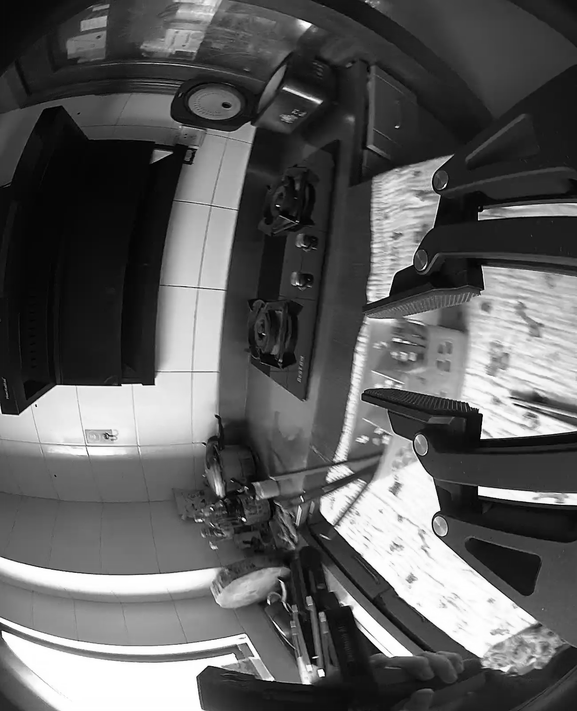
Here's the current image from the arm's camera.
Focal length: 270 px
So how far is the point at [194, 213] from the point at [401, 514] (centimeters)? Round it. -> Straight line: 111 centimetres.
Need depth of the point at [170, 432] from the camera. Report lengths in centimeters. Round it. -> Estimated at 103 centimetres.
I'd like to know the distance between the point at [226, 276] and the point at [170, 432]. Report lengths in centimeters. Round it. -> That's roughly 68 centimetres.
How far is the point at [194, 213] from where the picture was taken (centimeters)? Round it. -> The depth is 87 centimetres.
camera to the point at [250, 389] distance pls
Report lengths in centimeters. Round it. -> Estimated at 109 centimetres.
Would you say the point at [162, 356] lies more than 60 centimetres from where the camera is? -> yes
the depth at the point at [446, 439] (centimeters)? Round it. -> About 7 centimetres.
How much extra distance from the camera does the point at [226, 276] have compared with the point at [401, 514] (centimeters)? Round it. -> Roughly 60 centimetres farther from the camera.
